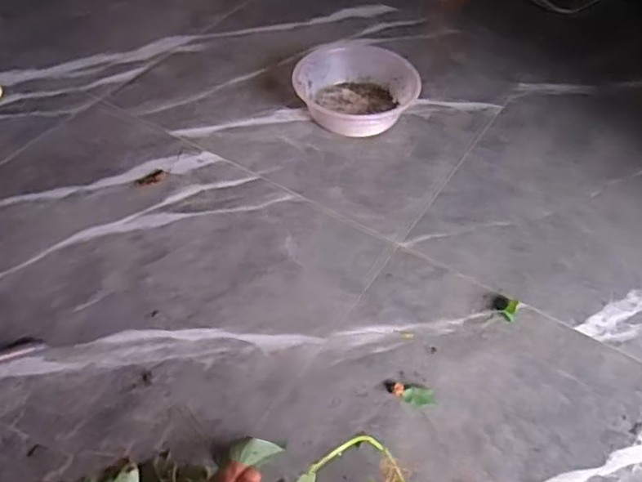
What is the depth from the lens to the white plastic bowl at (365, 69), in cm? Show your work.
Edges: (292, 85), (422, 85)
Physical size across the view ≈ 27.8 cm
Size in pixels = 422 − 292 = 130 px
Focal length ≈ 620 px
Distance from the camera = focal length × physical size / size in pixels = 620 × 27.8 / 130 = 132.6 cm
